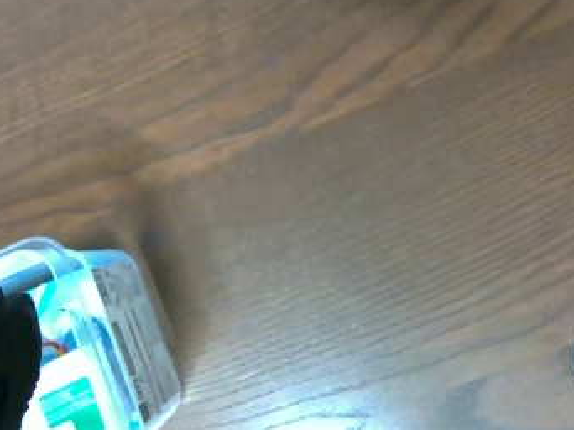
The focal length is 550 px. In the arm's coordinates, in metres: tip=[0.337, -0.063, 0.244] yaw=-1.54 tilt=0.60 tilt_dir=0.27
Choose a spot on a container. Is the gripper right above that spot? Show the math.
Container: pixel (108, 388)
Spot straight below the gripper: (373, 261)
Offset right in the picture ~ -0.140 m
Offset up in the picture ~ -0.068 m
Picture right, in the arm's axes = (cos(yaw), sin(yaw)) = (cos(-1.54), sin(-1.54)) = (0.031, -1.000)
Picture up, in the arm's axes = (-sin(yaw), cos(yaw)) = (1.000, 0.031)
Move = offset right * picture right + offset up * picture up = -0.140 * (0.031, -1.000) + (-0.068) * (1.000, 0.031) = (-0.072, 0.138) m
New position = tip + move = (0.337, -0.063) + (-0.072, 0.138) = (0.265, 0.075) m
Length of the move = sqrt((-0.072)**2 + 0.138**2) = 0.156 m
Lined up (within 0.02 m)? 0.156 >= 0.02, so no
